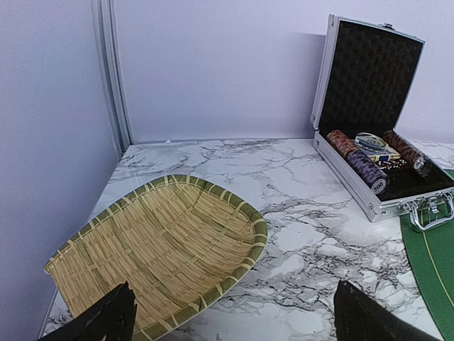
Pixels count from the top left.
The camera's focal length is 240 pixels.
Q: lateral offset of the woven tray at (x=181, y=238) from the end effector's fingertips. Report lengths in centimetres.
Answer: 5.5 centimetres left
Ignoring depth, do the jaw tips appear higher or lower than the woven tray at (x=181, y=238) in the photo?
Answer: lower
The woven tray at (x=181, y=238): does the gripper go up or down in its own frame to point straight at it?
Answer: down
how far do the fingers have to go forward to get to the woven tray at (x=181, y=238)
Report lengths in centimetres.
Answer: 13.7 centimetres
